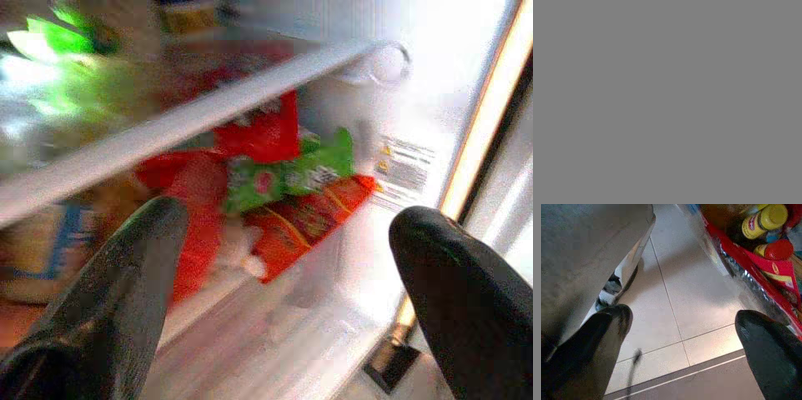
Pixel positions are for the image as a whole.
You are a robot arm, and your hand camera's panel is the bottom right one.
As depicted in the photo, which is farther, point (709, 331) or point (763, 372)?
point (709, 331)

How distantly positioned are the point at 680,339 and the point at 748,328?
1.900 feet

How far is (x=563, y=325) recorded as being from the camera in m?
0.075

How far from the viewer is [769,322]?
2.96 inches

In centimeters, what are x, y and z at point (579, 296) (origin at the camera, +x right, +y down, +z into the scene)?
(-4.7, -0.2, 8.5)

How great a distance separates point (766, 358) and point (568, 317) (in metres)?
0.092

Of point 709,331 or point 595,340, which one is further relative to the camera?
point 709,331

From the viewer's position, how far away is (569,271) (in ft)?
0.261

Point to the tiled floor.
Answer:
(675, 314)

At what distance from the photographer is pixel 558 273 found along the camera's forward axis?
0.075 meters

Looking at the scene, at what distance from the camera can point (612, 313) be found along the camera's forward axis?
0.078 m

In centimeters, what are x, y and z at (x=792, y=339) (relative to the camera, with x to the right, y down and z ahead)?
(4.7, 1.5, 6.4)

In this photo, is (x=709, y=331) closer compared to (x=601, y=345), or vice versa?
(x=601, y=345)

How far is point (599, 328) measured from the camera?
2.65 inches

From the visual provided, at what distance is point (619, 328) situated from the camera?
8.3cm

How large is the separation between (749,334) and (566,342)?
3.28 inches

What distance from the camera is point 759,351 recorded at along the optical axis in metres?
0.077
